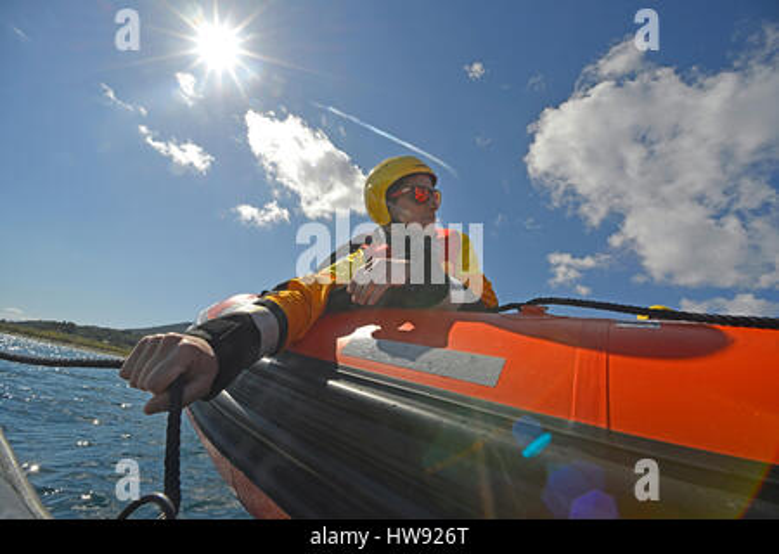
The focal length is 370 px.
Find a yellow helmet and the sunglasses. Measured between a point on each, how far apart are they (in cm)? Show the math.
Yellow helmet: at (388, 180), depth ≈ 127.7 cm
Sunglasses: at (418, 193), depth ≈ 125.9 cm
Offset in the image plane ≈ 10.9 cm
Depth offset = 127.7 − 125.9 = 1.8 cm
Distance = √(offset in the image plane² + depth offset²) = √(10.9² + 1.8²) = 11.0 cm
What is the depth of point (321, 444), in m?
0.707
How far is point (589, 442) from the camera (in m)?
0.548
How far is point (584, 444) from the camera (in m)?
0.550
